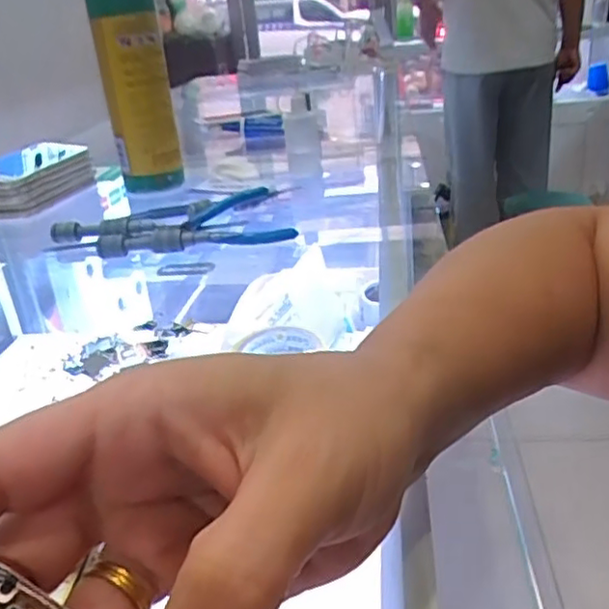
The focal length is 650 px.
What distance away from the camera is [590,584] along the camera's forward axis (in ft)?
3.95

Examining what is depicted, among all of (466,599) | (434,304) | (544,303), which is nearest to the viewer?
(434,304)

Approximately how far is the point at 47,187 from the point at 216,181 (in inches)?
6.60

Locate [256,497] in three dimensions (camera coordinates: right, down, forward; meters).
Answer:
(-0.009, 0.038, 0.128)

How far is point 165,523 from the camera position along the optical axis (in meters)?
0.16

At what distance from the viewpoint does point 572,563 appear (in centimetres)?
120.9

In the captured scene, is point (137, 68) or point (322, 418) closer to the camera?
point (322, 418)

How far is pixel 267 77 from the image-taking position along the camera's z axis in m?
1.75

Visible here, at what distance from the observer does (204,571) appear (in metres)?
0.12

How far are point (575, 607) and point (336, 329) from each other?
779 millimetres

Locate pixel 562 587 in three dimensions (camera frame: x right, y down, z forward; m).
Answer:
(0.479, 0.525, 1.213)

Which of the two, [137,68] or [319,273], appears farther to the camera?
[319,273]

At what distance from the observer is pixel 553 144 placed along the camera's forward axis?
2.73 m

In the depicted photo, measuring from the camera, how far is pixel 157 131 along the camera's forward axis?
0.65 metres

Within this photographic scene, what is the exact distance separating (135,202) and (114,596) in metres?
0.57

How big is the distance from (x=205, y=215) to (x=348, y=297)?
0.31 meters

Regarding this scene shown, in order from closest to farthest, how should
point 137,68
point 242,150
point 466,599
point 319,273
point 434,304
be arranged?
point 434,304, point 137,68, point 319,273, point 242,150, point 466,599

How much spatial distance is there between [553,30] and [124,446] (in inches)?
102.46

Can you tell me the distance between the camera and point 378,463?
5.69 inches

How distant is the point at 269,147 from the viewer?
899mm

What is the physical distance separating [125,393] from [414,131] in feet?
9.26

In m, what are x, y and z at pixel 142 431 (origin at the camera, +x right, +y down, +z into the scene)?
(-0.035, 0.028, 0.143)

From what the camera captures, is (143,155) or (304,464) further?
(143,155)
